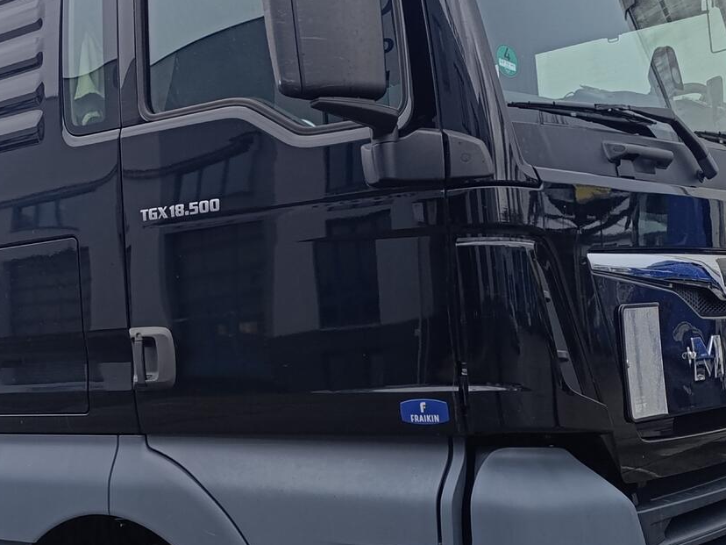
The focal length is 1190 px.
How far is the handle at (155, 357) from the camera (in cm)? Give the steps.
Edges: (152, 326), (152, 388)
True size ≈ 17.9 cm
Apparent size = 388 - 326 = 62 px
Distance from the camera = focal length · true size / apparent size = 1190 · 17.9 / 62 = 343.6 cm
